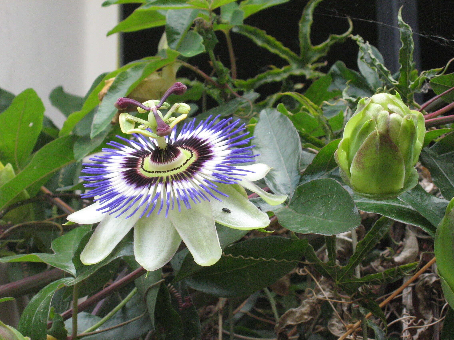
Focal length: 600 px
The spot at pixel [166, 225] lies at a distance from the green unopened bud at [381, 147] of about 7.5 centimeters.
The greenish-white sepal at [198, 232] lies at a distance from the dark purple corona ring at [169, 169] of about 3.8 centimeters.
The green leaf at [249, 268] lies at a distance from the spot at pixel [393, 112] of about 8.4 centimeters.
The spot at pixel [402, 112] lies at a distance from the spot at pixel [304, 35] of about 16.3 centimeters.
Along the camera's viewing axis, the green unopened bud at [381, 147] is 18.4 centimeters out.
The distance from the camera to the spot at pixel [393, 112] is 18.5 centimeters.
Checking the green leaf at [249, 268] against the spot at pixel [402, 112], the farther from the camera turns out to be the green leaf at [249, 268].
